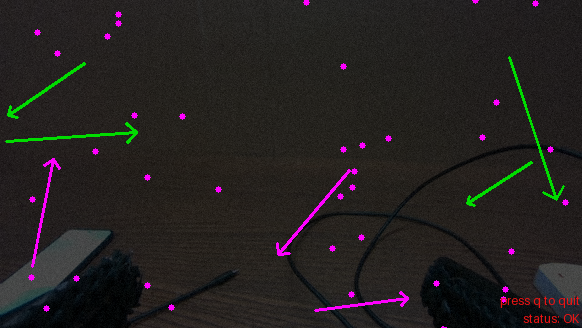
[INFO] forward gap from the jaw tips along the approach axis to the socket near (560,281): 12 cm
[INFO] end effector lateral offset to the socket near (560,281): right by 24 cm
